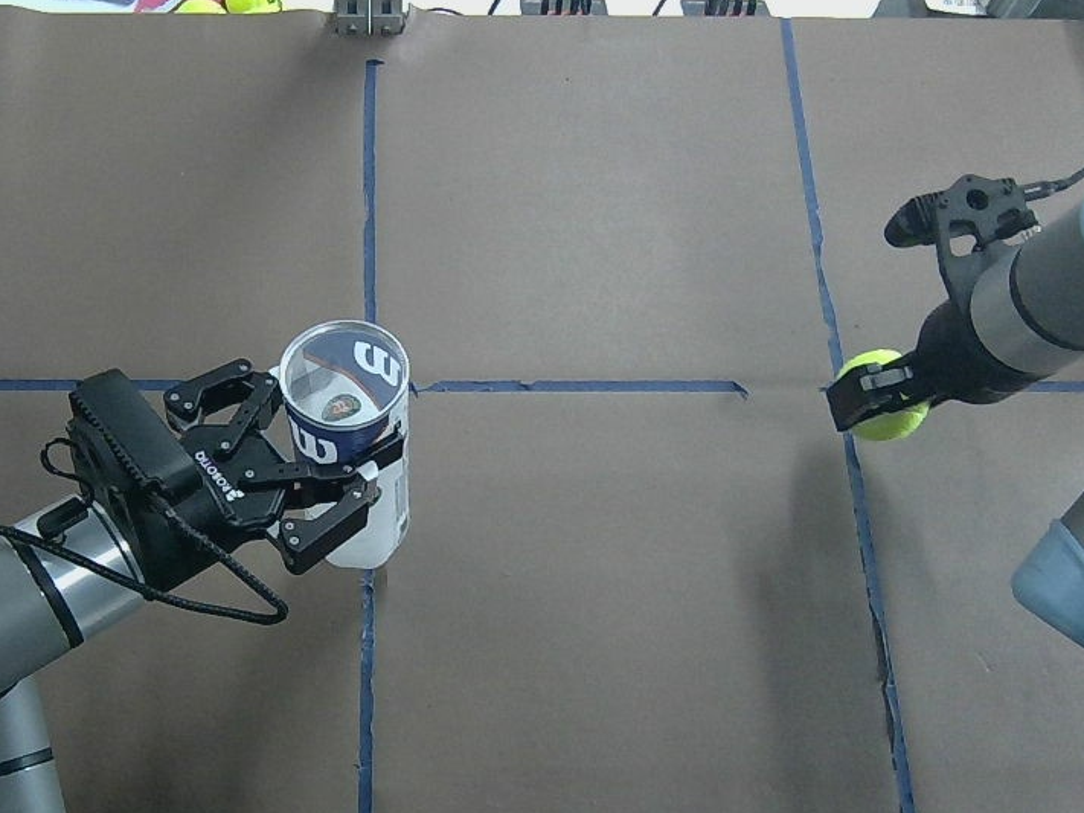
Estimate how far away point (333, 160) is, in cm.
98.0
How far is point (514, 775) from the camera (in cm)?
78.8
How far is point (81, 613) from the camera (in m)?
0.57
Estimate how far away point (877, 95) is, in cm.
101.5
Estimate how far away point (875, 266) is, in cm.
93.9
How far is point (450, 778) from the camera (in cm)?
78.4
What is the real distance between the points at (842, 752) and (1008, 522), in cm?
24.5
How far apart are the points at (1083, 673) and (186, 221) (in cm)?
82.1
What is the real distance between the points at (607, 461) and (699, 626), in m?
0.15
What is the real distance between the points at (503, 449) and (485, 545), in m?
0.09
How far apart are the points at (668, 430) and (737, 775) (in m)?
0.28
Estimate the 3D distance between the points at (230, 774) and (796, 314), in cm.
61.2
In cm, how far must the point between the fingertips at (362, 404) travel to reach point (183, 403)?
11.1
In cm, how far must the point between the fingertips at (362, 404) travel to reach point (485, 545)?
22.0
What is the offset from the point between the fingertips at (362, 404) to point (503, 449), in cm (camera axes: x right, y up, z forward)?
11.1, -1.6, 20.6
